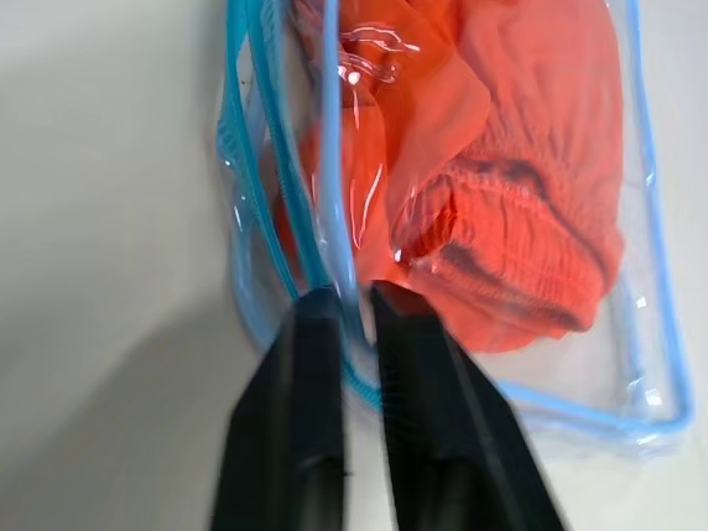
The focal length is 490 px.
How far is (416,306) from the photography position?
8.3 cm

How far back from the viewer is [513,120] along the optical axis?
0.155 metres

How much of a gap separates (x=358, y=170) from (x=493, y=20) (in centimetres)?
8.9

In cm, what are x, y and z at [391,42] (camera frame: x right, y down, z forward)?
(1.0, -5.8, 12.6)

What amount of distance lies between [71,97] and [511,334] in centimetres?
13.5

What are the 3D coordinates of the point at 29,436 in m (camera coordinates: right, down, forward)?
(-0.057, 0.030, 0.082)

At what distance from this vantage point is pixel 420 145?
4.84 inches

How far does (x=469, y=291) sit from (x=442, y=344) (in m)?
0.066

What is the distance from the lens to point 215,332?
0.348ft

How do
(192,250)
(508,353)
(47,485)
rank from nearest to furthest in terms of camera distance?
(47,485)
(192,250)
(508,353)

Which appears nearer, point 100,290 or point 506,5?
point 100,290

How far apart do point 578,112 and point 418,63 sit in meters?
0.084

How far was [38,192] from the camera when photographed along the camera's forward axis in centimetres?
9.4

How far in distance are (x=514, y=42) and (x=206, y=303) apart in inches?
5.24

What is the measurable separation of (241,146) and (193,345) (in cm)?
4.7

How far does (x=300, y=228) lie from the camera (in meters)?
0.105

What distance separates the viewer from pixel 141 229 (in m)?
0.103

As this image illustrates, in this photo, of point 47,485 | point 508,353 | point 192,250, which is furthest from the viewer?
point 508,353

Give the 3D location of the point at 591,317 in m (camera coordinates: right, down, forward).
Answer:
(0.077, 0.017, 0.160)

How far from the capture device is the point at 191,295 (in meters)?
0.105

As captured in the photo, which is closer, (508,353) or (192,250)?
(192,250)

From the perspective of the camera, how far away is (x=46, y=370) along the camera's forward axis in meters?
0.086

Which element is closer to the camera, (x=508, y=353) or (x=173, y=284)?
(x=173, y=284)
